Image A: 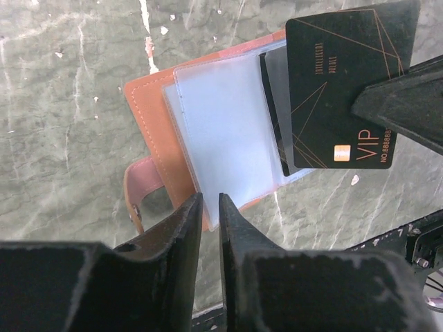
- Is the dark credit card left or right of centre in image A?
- right
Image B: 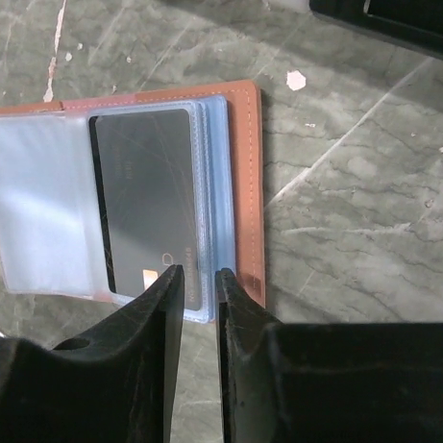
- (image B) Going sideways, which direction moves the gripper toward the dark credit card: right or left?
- left
